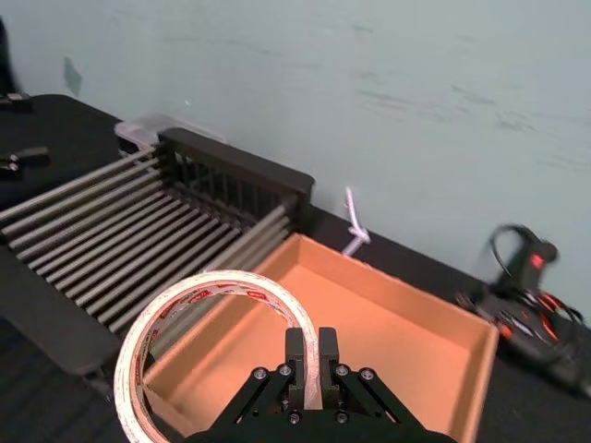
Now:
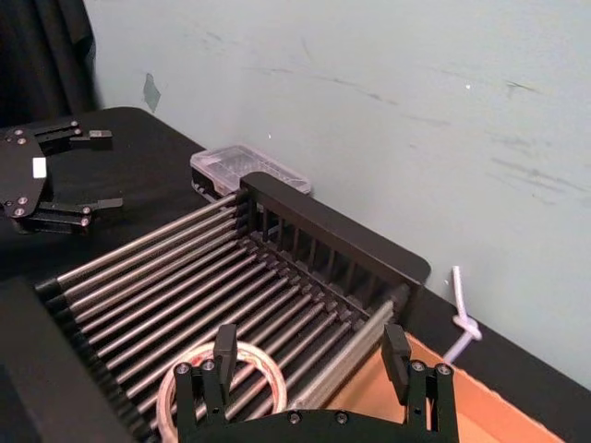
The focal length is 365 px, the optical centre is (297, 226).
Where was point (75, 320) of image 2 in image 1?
[18, 258]
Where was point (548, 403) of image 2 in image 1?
[416, 277]
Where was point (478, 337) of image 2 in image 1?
[368, 241]
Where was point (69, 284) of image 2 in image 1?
[5, 224]
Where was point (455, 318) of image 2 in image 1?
[349, 228]
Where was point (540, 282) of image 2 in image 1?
[405, 187]
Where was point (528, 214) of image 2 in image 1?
[387, 132]
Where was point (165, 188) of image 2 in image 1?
[95, 159]
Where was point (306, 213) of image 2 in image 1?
[214, 153]
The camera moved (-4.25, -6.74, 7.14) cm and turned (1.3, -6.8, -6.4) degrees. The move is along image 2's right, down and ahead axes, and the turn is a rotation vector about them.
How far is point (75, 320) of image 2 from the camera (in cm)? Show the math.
In image 1: (18, 258)
Lens distortion: small
Without the rotation = (18, 258) rotated by (-1.3, 6.8, 6.4) degrees = (79, 237)
Parallax in y = 237 - 320 = -83 px
Pixels from centre = 237 - 226 = 11 px
Depth = (focal length * move down - pixels from centre * move ahead) / parallax = (365 * (-6.74) - 11 * 7.14) / (-83) = (-2460.1 - 78.54) / (-83) = -2538.64 / (-83) = 30.6 cm
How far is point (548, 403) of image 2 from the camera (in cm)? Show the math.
In image 1: (416, 277)
Lens distortion: small
Without the rotation = (416, 277) rotated by (-1.3, 6.8, 6.4) degrees = (459, 304)
Parallax in y = 304 - 403 = -99 px
Pixels from centre = 304 - 226 = 78 px
Depth = (focal length * move down - pixels from centre * move ahead) / parallax = (365 * (-6.74) - 78 * 7.14) / (-99) = (-2460.1 - 556.92) / (-99) = -3017.02 / (-99) = 30.5 cm
